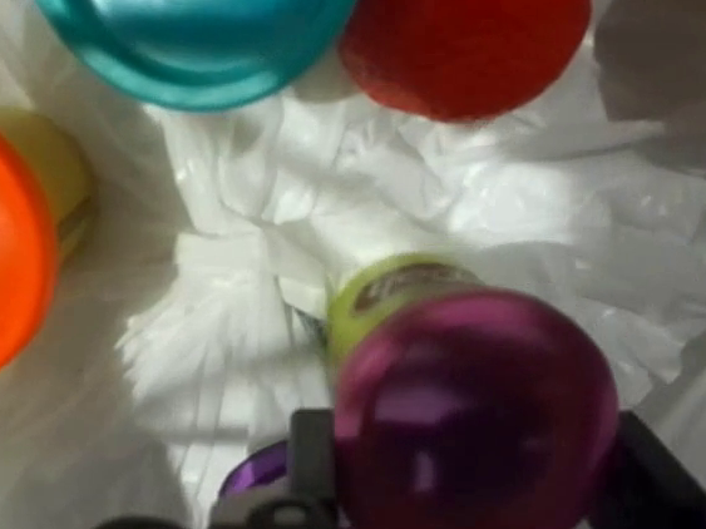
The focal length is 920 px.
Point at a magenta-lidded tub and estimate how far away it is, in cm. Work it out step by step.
Pixel: (477, 438)
Edges: (335, 423), (617, 401)
Span in pixels = sqrt((617 - 335)**2 + (423 - 401)**2) = 283 px
Actual span ~ 4.6 cm
Depth = focal length * actual span / span in pixels = 920 * 4.6 / 283 = 15.0 cm
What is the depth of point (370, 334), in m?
0.153
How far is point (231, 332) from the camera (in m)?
0.202
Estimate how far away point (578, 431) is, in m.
0.148
